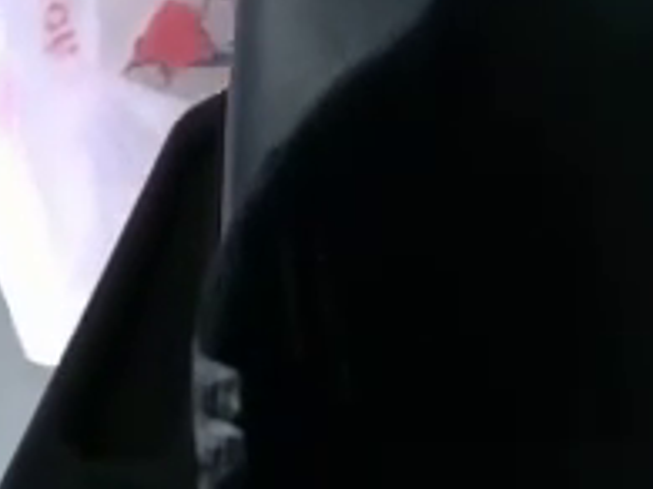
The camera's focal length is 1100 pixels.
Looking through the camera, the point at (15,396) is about 151.0 cm away.
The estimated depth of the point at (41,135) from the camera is 40.9 cm.
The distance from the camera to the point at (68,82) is 43.5 cm.
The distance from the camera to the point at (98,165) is 42.3 cm.
